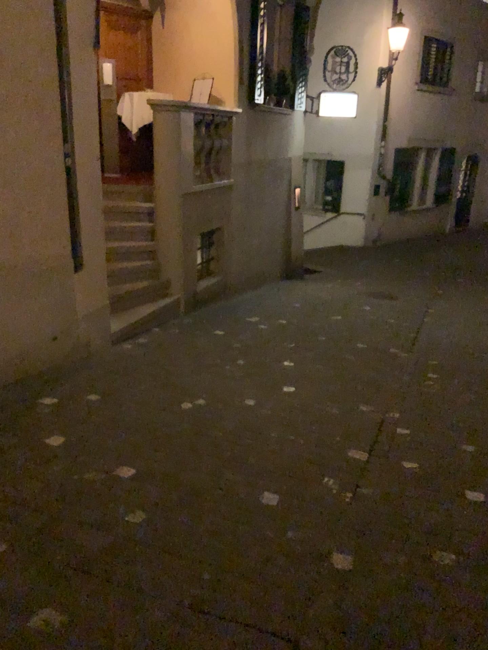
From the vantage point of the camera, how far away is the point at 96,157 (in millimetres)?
4270

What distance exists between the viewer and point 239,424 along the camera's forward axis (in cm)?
350

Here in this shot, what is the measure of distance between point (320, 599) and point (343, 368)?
2958mm

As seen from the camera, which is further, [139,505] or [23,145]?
[23,145]

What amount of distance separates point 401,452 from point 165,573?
70.0 inches

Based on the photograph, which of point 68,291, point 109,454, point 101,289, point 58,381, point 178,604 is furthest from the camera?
point 101,289

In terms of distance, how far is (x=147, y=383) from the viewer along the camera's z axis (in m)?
4.00

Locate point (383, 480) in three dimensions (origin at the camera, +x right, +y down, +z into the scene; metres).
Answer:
(0.76, 0.88, 2.93)

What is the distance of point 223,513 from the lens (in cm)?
248

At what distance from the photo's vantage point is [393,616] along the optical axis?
6.37 feet

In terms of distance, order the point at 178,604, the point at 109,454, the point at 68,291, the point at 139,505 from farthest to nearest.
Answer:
the point at 68,291 > the point at 109,454 > the point at 139,505 > the point at 178,604

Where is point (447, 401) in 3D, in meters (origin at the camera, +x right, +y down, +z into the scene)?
(1.61, 0.66, 4.26)

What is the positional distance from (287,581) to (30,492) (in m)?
1.22

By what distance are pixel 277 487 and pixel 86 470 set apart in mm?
965

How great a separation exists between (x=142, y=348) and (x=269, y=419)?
1.64 metres

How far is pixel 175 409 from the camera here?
11.9 feet

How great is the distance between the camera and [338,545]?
2.33m

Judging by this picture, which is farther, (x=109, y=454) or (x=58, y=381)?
(x=58, y=381)

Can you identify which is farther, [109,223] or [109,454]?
[109,223]

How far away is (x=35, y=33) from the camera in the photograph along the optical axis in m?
3.45

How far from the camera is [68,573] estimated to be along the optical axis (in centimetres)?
200

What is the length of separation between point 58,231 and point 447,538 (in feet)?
10.3

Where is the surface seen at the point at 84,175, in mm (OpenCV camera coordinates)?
(-1218, -1093, 4145)
